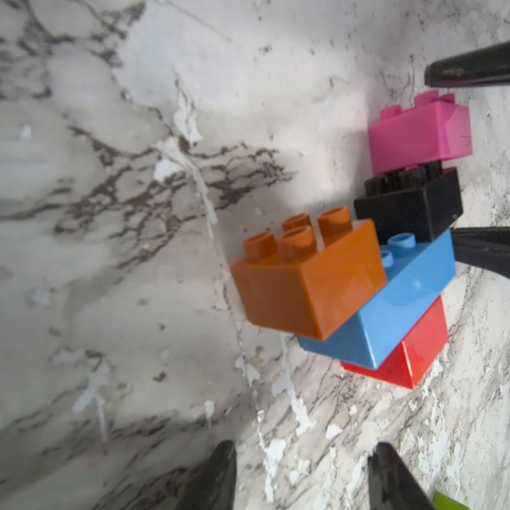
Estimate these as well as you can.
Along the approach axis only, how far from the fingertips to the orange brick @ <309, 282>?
Roughly 5 mm
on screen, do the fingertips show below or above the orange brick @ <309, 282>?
Below
